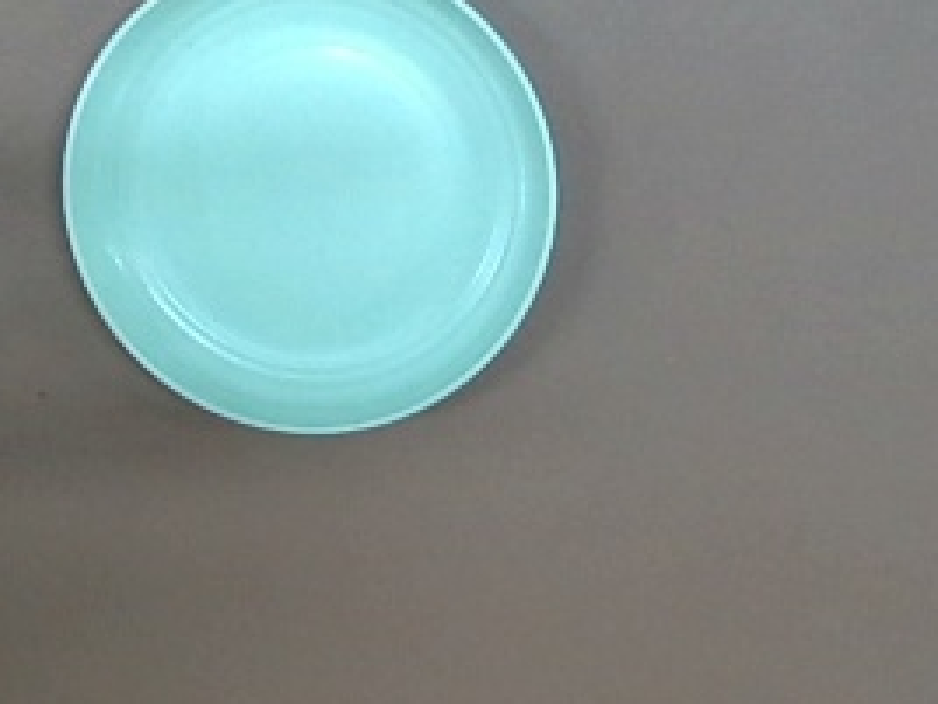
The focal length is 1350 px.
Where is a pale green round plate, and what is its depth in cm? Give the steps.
Location: (313, 166)
Opposite edges: (64, 189), (554, 189)
Span in pixels = 554 − 64 = 490 px
Physical span ≈ 19.7 cm
Distance = focal length × physical span / span in pixels = 1350 × 19.7 / 490 = 54.3 cm
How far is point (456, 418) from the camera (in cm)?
60.0
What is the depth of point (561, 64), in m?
0.555
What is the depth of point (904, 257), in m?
0.585
